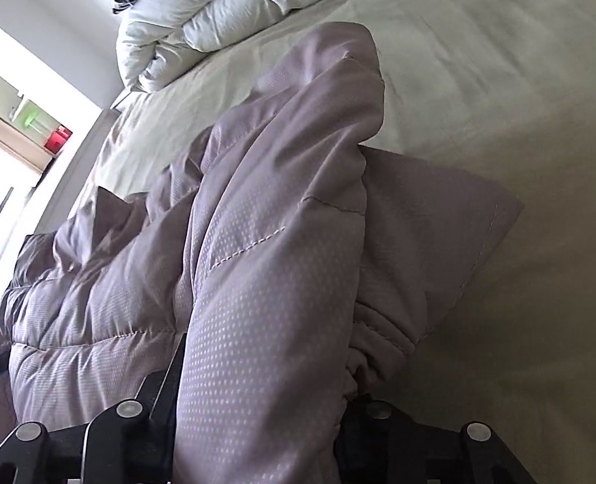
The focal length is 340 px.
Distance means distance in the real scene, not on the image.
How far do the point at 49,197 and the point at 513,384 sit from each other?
5.552 feet

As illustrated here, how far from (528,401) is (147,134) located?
71.1 centimetres

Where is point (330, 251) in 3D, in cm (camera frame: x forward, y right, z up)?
(8.3, 0.8, -0.2)

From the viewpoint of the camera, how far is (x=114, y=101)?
1662mm

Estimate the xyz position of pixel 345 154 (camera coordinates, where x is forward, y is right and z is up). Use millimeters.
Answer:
(95, 14, 25)

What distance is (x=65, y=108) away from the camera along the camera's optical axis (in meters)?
1.564

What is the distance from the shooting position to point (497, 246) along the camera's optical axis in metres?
0.173

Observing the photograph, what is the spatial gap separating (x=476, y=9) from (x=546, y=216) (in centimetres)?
29.7

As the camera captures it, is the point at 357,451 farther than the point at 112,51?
No

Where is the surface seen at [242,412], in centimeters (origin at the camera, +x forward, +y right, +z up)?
(6.6, -1.1, -3.6)

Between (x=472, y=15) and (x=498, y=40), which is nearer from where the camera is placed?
(x=498, y=40)

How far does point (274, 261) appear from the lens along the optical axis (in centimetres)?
8.0

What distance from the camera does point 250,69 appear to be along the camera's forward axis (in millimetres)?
536

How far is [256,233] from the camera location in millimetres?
91

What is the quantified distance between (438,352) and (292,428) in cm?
12.8

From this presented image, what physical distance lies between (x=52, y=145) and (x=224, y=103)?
2.063m

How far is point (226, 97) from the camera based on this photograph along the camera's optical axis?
0.518 meters

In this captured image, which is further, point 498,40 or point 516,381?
point 498,40

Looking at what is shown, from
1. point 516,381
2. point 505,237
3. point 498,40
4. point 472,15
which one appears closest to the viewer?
point 516,381

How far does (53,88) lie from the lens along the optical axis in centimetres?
142.9

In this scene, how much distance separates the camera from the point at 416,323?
10.8 centimetres

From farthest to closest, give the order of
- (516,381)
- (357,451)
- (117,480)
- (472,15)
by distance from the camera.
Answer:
(472,15) → (516,381) → (357,451) → (117,480)

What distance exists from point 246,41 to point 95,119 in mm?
1412
